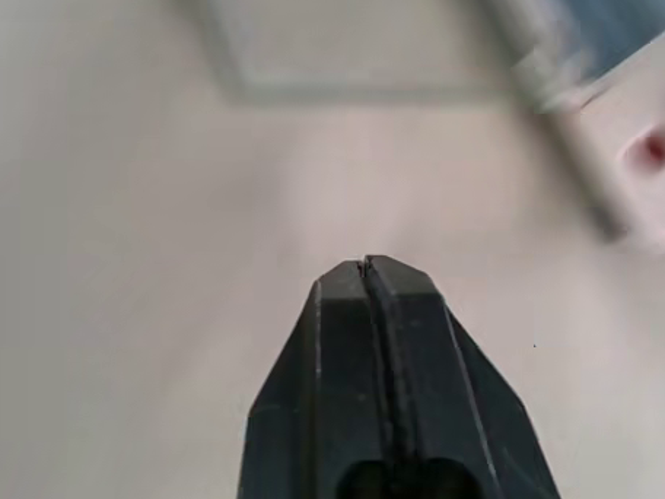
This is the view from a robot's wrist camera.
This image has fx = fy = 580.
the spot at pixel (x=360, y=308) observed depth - 3 in
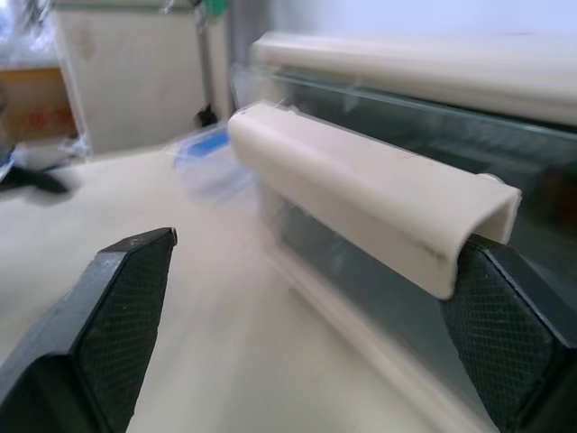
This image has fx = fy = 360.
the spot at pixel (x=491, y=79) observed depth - 5 in
